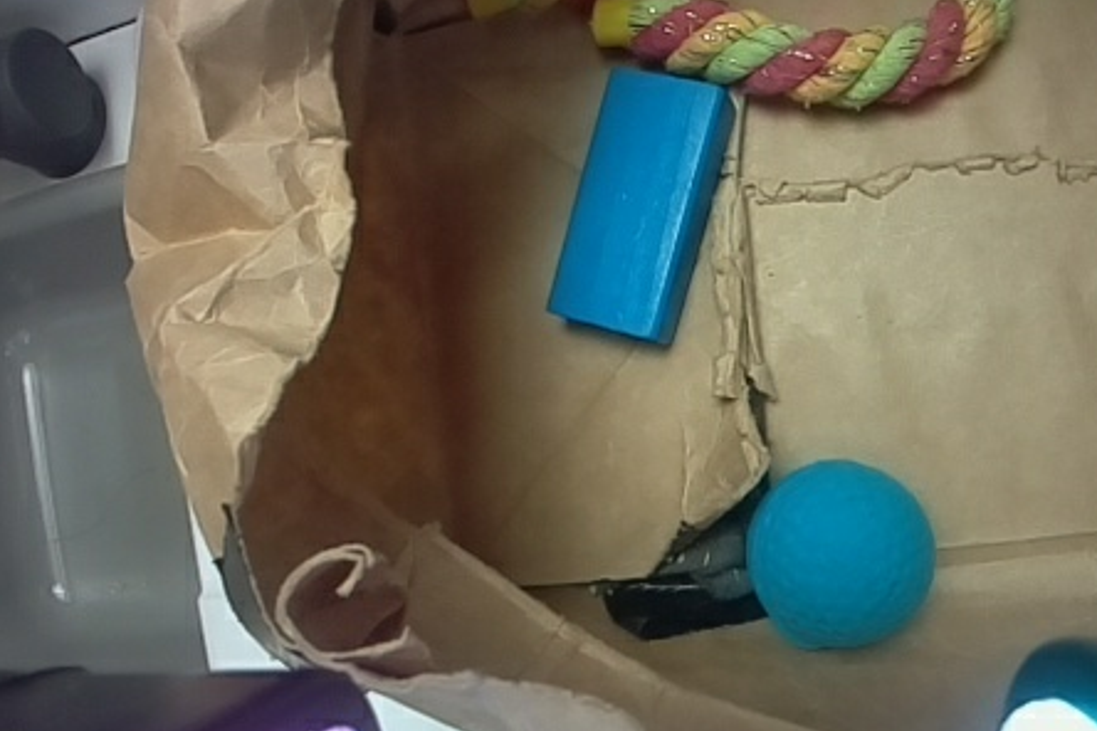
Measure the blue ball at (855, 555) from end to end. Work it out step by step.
Real span ≈ 4.0 cm
Endpoints: (747, 555), (935, 555)
Apparent span = 935 - 747 = 188 px
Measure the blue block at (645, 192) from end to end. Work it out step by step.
Real span ≈ 6.1 cm
Endpoints: (609, 329), (676, 78)
Apparent span = √((676 - 609)² + (329 - 78)²) = 260 px
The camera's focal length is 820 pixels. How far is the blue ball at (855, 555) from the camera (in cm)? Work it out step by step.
Depth = focal length · real span / apparent span = 820 · 4.0 / 188 = 17.4 cm
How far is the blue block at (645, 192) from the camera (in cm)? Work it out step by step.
Depth = focal length · real span / apparent span = 820 · 6.1 / 260 = 19.2 cm
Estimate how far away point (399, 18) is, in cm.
20.9
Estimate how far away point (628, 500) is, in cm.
20.8
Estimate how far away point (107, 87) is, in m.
0.260
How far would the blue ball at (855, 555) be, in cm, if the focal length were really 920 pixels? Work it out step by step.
Depth = focal length · real span / apparent span = 920 · 4.0 / 188 = 19.6 cm
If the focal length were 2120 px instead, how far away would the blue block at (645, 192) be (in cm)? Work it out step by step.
Depth = focal length · real span / apparent span = 2120 · 6.1 / 260 = 49.7 cm
